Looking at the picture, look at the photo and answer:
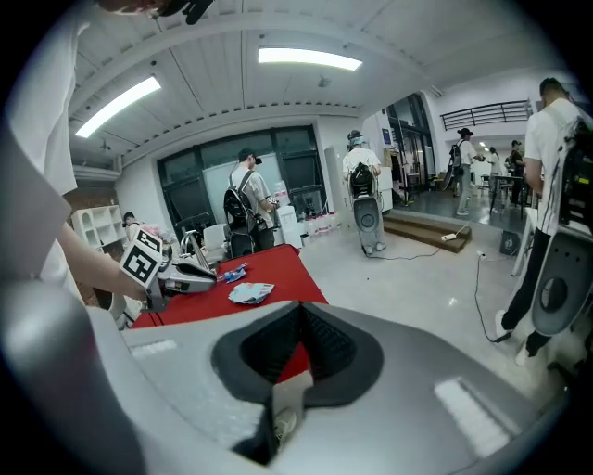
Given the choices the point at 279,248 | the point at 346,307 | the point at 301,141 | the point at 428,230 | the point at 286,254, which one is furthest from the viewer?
the point at 301,141

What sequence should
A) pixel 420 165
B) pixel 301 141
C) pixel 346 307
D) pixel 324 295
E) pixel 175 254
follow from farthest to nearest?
pixel 420 165, pixel 301 141, pixel 175 254, pixel 324 295, pixel 346 307

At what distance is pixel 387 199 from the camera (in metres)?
2.830

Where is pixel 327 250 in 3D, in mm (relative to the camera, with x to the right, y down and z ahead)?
(465, 300, 2359)

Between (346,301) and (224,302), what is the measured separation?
1.169 m

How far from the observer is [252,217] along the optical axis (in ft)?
4.144

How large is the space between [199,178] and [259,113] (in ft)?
5.860

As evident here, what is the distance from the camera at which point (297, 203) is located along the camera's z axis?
10.462 feet

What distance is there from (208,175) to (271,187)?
136.8 centimetres

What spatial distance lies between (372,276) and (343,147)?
2348 mm

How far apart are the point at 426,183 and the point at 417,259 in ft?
15.912

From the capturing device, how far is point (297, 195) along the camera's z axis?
3129mm

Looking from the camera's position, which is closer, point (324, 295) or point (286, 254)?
point (286, 254)

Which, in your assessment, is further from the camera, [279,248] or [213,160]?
[213,160]

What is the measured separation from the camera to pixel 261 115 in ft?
7.100

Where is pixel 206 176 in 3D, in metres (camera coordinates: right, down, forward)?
(-1.984, -1.194, 2.523)

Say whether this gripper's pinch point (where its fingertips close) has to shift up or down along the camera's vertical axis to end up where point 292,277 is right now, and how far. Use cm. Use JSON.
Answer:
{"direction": "down", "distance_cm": 11.3}

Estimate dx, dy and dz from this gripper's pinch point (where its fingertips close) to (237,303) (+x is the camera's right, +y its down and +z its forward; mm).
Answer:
(-202, 182, 311)

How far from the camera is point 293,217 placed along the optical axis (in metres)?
2.496

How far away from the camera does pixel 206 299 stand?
18.16 inches

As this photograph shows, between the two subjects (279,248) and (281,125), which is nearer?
(279,248)

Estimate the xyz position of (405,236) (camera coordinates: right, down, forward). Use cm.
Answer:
(182.5, 4.8, 211.1)

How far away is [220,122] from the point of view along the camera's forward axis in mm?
1977

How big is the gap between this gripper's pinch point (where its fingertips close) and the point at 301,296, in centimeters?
32.8

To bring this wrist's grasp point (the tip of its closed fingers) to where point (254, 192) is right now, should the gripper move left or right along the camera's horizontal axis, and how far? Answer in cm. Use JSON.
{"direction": "left", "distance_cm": 42.5}

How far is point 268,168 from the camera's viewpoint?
284.3 cm

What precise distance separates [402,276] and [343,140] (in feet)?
9.691
